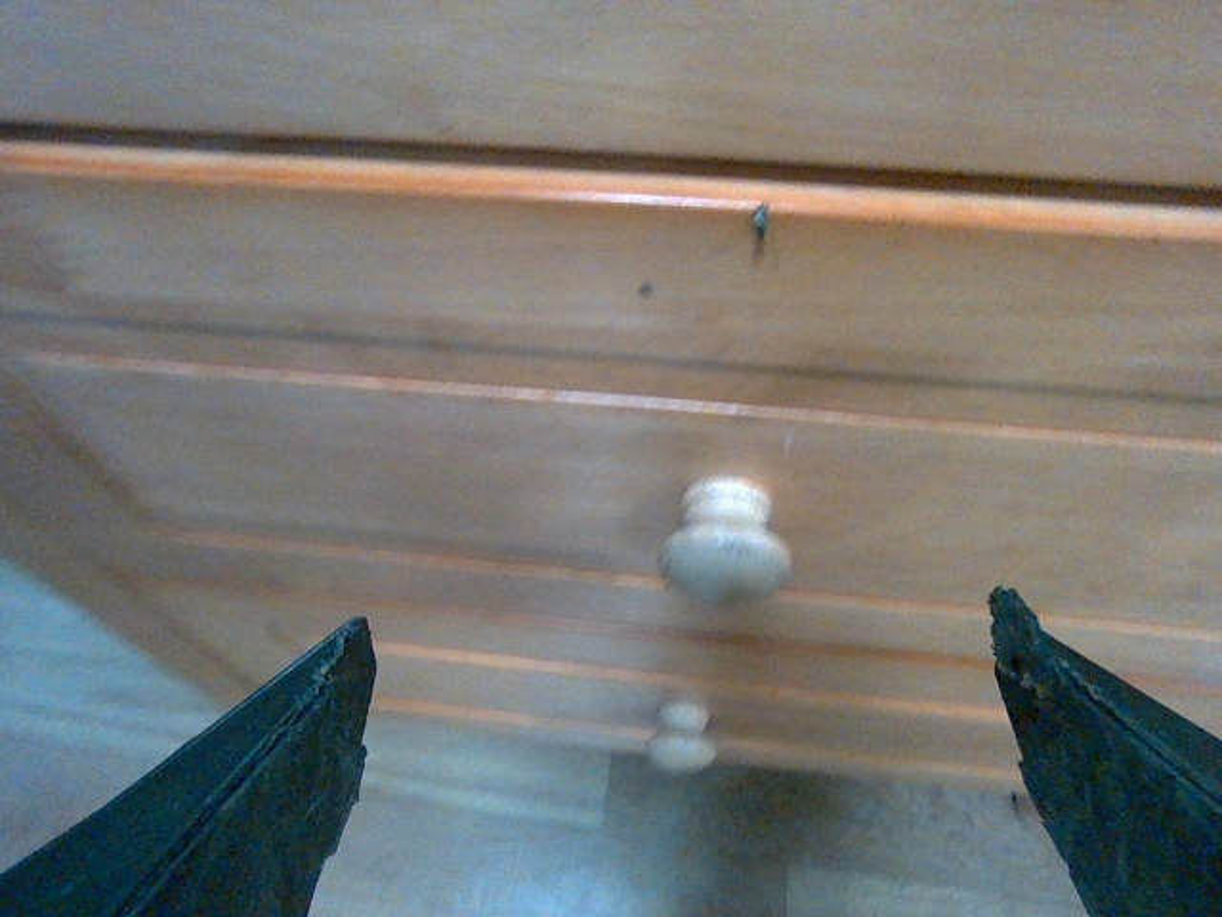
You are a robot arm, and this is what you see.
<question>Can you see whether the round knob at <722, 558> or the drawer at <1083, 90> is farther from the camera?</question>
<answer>The round knob</answer>
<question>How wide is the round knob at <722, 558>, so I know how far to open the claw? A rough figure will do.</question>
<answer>2cm</answer>
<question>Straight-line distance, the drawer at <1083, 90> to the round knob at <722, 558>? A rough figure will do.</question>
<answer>9cm</answer>
